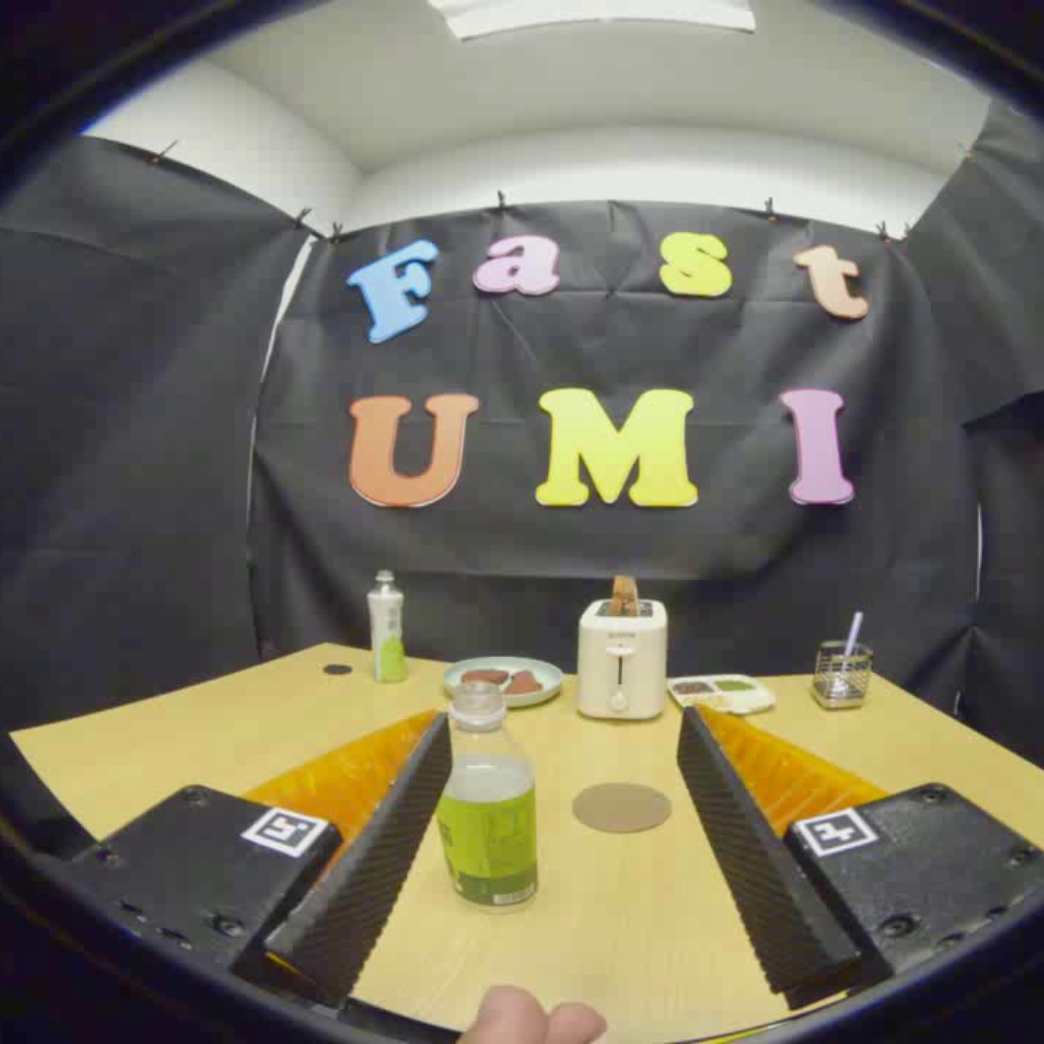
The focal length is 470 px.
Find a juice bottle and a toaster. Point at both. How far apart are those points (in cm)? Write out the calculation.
Juice bottle: pixel (489, 812), depth ≈ 18.9 cm
Toaster: pixel (621, 660), depth ≈ 58.1 cm
Difference in the image plane ≈ 10.8 cm
Depth difference = 58.1 − 18.9 = 39.2 cm
Distance = √(difference in the image plane² + depth difference²) = √(10.8² + 39.2²) = 40.7 cm
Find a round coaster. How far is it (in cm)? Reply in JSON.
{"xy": [622, 808], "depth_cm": 34.3}
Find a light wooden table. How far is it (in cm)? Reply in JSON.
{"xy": [241, 740], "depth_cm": 37.7}
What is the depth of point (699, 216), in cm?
93.2
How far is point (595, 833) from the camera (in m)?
0.303
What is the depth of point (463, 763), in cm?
19.8
